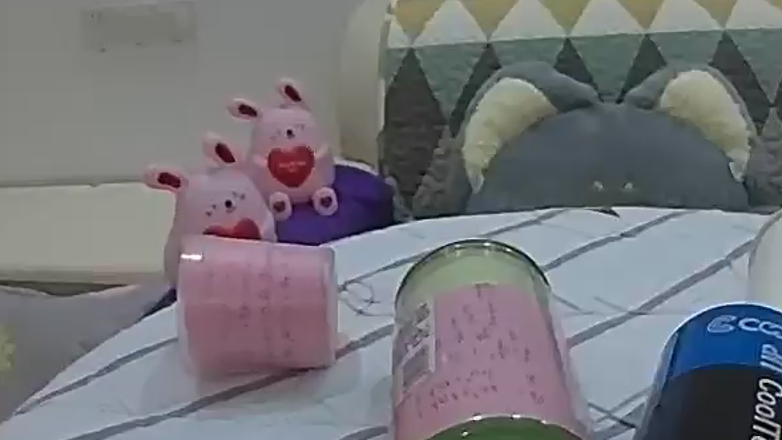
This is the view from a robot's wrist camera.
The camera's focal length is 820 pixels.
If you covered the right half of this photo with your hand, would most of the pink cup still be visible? Yes
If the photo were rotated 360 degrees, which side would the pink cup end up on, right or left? Left
